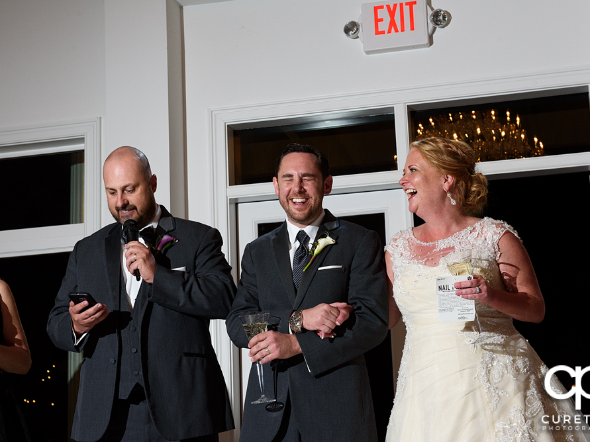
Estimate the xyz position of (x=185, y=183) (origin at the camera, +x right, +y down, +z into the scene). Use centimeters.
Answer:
(-73, -25, 439)

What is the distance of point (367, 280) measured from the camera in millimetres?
2423

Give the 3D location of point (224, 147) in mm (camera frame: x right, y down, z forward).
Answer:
(-469, -489, 4396)

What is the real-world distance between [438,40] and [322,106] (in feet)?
2.77

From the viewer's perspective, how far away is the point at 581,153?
156 inches

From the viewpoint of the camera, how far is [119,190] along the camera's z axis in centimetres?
259

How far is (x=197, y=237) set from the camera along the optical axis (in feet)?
8.68

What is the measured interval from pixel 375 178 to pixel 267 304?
1.94m

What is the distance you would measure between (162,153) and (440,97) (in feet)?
5.92

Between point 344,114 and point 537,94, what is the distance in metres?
1.22

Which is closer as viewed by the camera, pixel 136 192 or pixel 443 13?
pixel 136 192

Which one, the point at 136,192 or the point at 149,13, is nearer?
the point at 136,192

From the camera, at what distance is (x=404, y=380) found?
8.47ft

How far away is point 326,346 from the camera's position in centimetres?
228

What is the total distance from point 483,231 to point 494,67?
1.87 metres

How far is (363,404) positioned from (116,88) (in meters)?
2.98

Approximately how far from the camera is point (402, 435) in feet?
8.12

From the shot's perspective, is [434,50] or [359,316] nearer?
[359,316]

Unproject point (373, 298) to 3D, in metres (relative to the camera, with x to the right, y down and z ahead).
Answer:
(0.28, 0.28, 2.39)

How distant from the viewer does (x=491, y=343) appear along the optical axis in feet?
8.07

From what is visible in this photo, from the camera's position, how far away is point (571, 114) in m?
4.11
